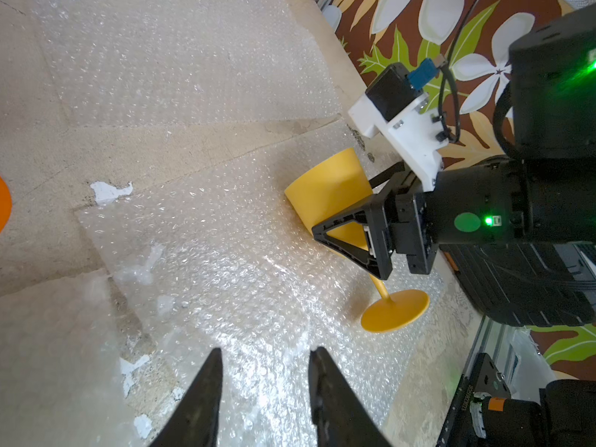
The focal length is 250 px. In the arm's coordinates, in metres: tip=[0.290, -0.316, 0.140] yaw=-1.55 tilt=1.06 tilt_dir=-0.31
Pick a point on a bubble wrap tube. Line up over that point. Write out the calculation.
Bubble wrap tube: at (18, 379)
Spot straight below the gripper: (186, 364)
Gap right in the image ≈ -0.096 m
Gap up in the image ≈ -0.008 m
Image right, in the arm's axes = (cos(yaw), sin(yaw)) = (cos(-1.55), sin(-1.55)) = (0.021, -1.000)
Image up, in the arm's axes = (-sin(yaw), cos(yaw)) = (1.000, 0.021)
Move = gap right × image right + gap up × image up = -0.096 × (0.021, -1.000) + (-0.008) × (1.000, 0.021) = (-0.010, 0.096) m
New position = tip + move = (0.290, -0.316) + (-0.010, 0.096) = (0.280, -0.220) m
Distance to move = √((-0.010)² + 0.096²) = 0.097 m
Lined up already (within 0.02 m)? 0.097 ≥ 0.02, so no
